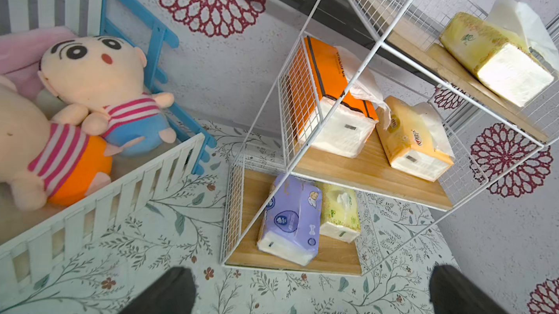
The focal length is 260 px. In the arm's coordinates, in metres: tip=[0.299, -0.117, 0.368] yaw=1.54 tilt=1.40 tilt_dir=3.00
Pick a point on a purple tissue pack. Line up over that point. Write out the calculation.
Purple tissue pack: at (288, 231)
Where the gripper would land: below the image
Error right in the image ≈ 0.119 m
Error up in the image ≈ 0.212 m
Image right, in the arm's axes = (cos(yaw), sin(yaw)) = (cos(1.54), sin(1.54)) = (0.031, 1.000)
Image up, in the arm's axes = (-sin(yaw), cos(yaw)) = (-1.000, 0.031)
Move = error right * image right + error up * image up = 0.119 * (0.031, 1.000) + 0.212 * (-1.000, 0.031) = (-0.208, 0.126) m
Goal = tip + move = (0.299, -0.117) + (-0.208, 0.126) = (0.091, 0.009) m
Distance to move = sqrt((-0.208)^2 + 0.126^2) = 0.243 m
Lined up already (within 0.02 m)? 0.243 >= 0.02, so no
